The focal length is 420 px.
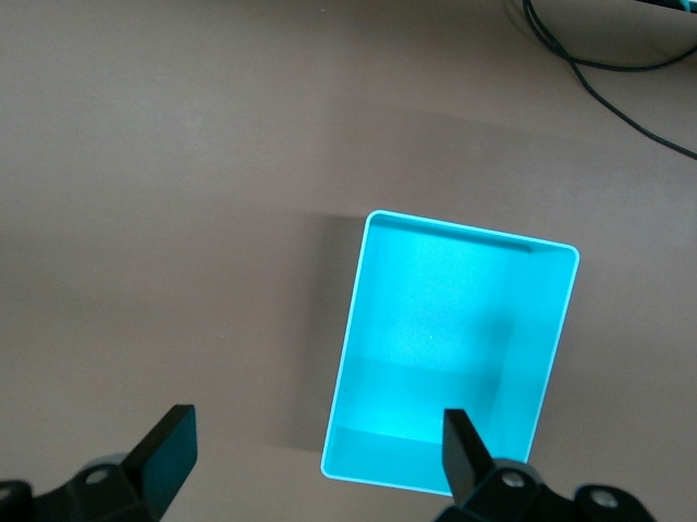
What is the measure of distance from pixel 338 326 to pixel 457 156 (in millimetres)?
277

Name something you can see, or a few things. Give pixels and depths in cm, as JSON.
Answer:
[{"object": "bin", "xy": [452, 359], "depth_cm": 58.4}]

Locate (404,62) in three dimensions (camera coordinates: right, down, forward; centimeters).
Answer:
(6.8, -25.4, 53.2)

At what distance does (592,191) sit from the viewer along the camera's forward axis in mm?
558

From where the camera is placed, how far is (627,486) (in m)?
0.613

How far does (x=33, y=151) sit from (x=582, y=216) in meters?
0.724

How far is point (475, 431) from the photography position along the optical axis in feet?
0.426

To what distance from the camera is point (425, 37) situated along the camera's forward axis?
0.529m

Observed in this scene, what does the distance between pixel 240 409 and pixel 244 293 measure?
0.166m

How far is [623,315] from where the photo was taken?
0.581 meters

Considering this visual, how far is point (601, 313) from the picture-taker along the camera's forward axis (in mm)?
579

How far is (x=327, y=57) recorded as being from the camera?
52.9 cm

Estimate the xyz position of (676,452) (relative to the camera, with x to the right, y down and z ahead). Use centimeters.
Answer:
(47.3, 27.7, 60.8)

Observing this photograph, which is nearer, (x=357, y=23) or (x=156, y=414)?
(x=357, y=23)

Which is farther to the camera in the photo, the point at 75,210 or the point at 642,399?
the point at 642,399

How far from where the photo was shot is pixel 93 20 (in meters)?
0.518

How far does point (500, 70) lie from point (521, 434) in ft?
1.510
